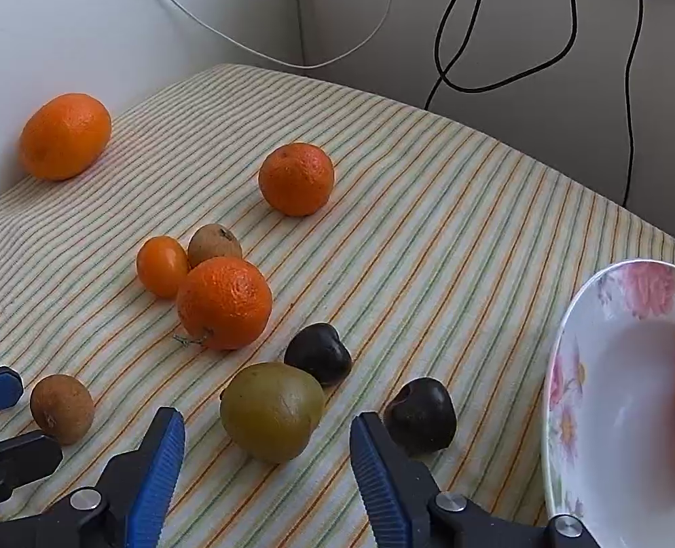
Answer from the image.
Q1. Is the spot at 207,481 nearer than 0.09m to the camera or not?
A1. No.

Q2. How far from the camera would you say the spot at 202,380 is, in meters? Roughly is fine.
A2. About 0.15m.

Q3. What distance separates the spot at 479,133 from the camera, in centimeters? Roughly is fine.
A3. About 27cm.

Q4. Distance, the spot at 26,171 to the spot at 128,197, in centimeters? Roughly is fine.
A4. About 10cm.

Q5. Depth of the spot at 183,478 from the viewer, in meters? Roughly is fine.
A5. About 0.12m.

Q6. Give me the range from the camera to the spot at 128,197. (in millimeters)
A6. About 231mm.

